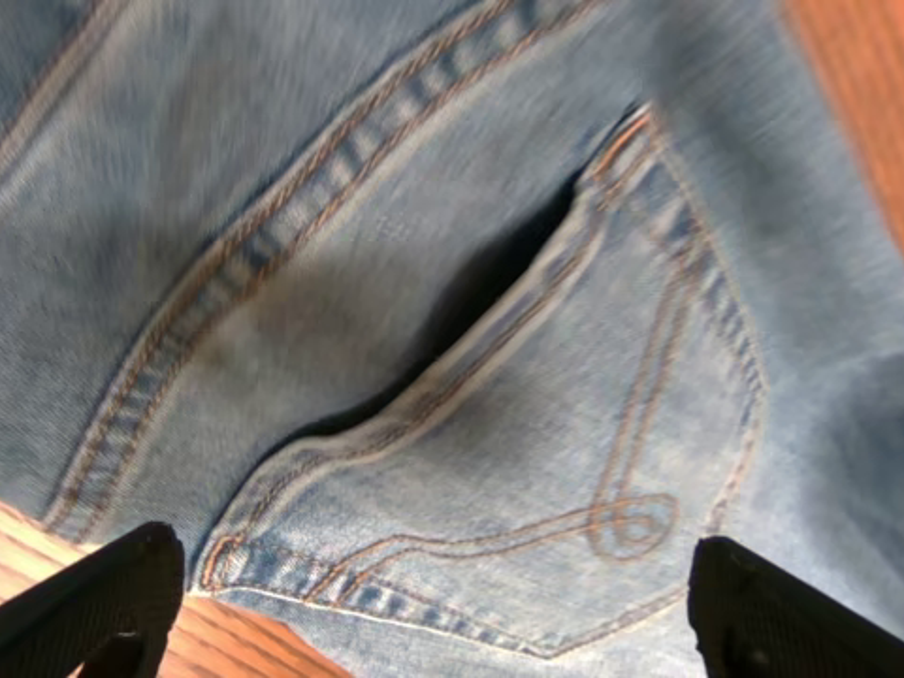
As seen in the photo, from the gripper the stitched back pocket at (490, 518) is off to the right.
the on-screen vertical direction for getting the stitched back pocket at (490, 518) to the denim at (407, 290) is up
